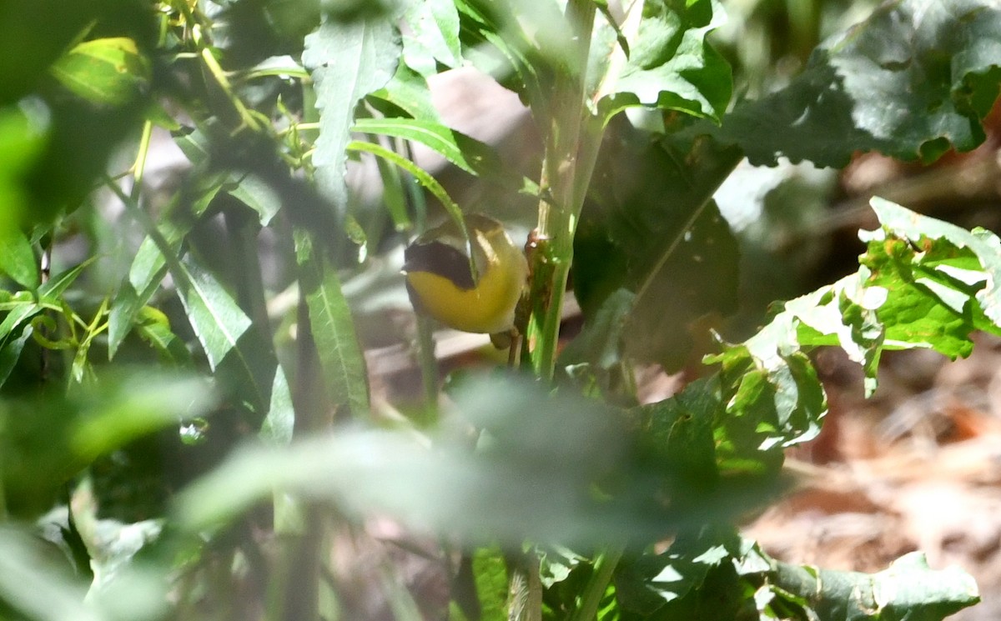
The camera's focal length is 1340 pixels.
[request] Work out whether the green leaf located at x=344, y=86 or the yellow bird located at x=457, y=281 is the more distant one.
[reply] As for the green leaf located at x=344, y=86 and the yellow bird located at x=457, y=281, the farther away is the yellow bird.
[request] how far away is the surface at x=983, y=518 from the camera in this shot
No need to be exact.
[reply] As far as I can tell, the surface at x=983, y=518 is 47 inches from the camera.
[request] Determine whether the green stem located at x=141, y=160 or the surface at x=44, y=197 is closer to the camera.
[reply] Depth-wise, of the green stem located at x=141, y=160 and the surface at x=44, y=197, the nearer is the surface at x=44, y=197.
[request] Let me know the depth of the surface at x=797, y=403. No need to be exact.
[reply] From the lens, the surface at x=797, y=403 is about 31 inches away.
[request] Determine the distance from the green leaf located at x=344, y=86 to the yellow bird located at x=457, y=281. No need to be exact.
[reply] Taking depth into account, the green leaf located at x=344, y=86 and the yellow bird located at x=457, y=281 are 6 inches apart.
[request] Give me the range from the camera to the surface at x=898, y=308. No need to be exact.
[reply] Seen from the camera, the surface at x=898, y=308 lies at a depth of 32 inches.
